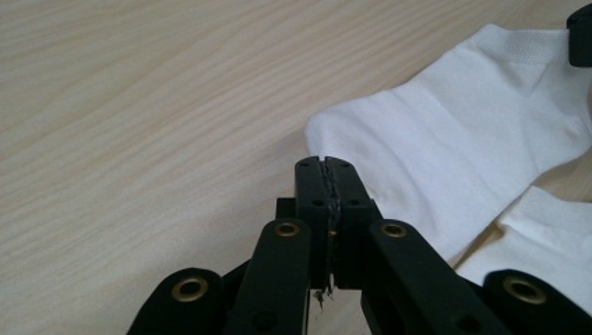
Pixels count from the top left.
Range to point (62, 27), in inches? Estimated at 7.2 in.
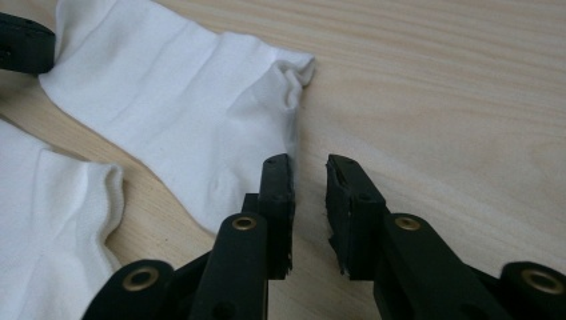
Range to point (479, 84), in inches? Estimated at 5.0 in.
